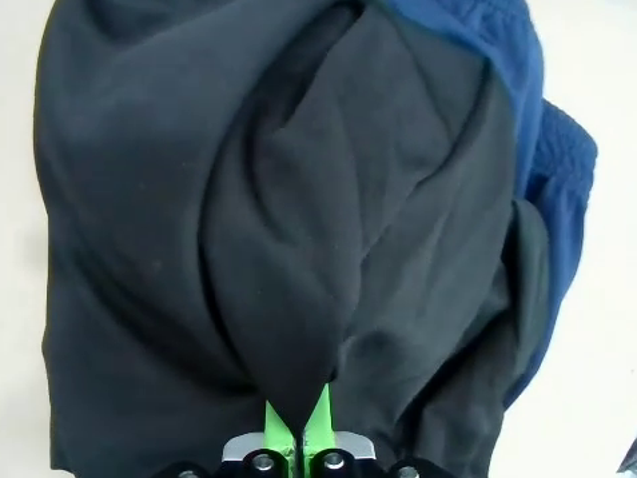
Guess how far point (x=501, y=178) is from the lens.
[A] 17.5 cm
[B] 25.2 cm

[A] 17.5 cm

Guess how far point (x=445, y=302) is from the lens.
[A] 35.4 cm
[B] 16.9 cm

[B] 16.9 cm

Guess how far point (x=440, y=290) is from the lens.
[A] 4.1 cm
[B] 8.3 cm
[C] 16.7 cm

[C] 16.7 cm

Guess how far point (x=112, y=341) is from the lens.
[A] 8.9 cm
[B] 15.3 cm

[B] 15.3 cm

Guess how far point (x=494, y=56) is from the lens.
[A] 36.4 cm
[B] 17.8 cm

[B] 17.8 cm

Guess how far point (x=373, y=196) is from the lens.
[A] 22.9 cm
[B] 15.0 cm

[B] 15.0 cm

